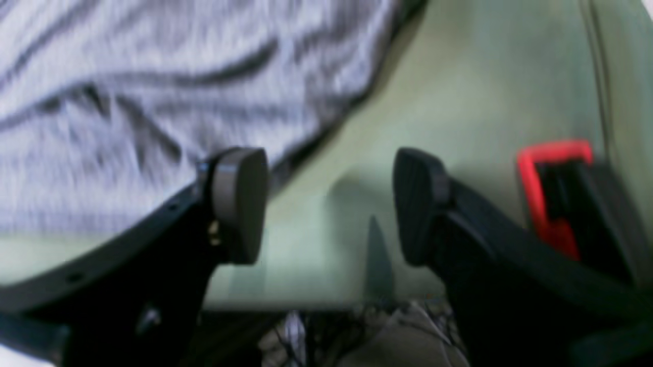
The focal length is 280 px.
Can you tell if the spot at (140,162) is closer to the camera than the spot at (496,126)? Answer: No.
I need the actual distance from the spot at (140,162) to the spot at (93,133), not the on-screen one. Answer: 0.040 meters.
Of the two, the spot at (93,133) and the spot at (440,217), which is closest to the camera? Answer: The spot at (440,217).
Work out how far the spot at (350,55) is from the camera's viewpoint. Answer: 0.156 meters.
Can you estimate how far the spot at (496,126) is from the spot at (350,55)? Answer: 0.085 meters.
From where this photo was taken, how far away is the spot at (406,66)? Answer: 0.153 meters.
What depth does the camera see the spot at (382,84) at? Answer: 0.154 meters.
